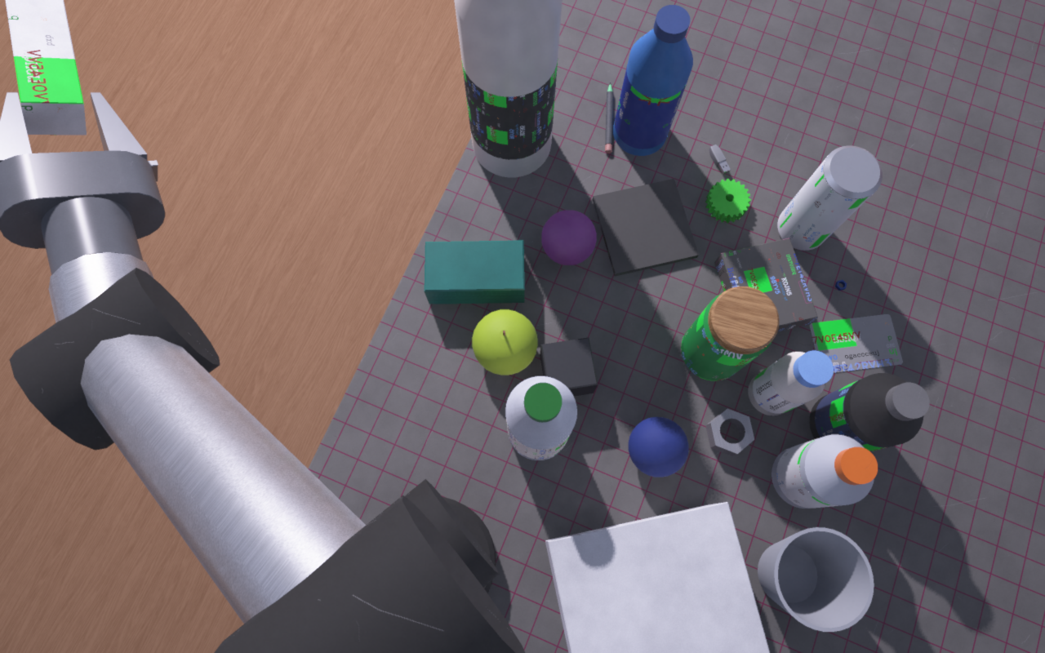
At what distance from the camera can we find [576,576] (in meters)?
0.624

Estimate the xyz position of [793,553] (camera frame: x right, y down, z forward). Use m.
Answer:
(0.257, 0.215, 0.700)

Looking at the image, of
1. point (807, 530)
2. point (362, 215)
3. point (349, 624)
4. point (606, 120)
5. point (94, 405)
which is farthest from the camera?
point (362, 215)

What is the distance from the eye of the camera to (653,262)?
774 mm

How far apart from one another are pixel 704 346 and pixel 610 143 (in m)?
0.271

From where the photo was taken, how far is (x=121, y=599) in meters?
1.541

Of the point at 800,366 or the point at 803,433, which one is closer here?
the point at 800,366

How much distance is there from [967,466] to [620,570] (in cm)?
37.5

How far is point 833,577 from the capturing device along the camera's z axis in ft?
2.194

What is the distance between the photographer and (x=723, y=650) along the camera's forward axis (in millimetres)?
608

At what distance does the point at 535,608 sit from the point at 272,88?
1603 millimetres

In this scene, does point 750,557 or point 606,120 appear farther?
point 606,120

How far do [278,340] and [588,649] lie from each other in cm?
126.8

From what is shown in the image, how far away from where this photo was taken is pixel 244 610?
331mm

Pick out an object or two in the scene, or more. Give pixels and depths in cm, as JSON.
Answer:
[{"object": "can", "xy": [830, 197], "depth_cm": 67.5}, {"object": "pen", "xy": [609, 120], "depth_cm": 82.1}]

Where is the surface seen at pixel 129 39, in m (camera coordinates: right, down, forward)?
(-1.018, -0.743, 1.911)

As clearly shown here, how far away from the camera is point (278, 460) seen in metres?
0.384

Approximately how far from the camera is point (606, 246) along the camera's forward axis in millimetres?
782
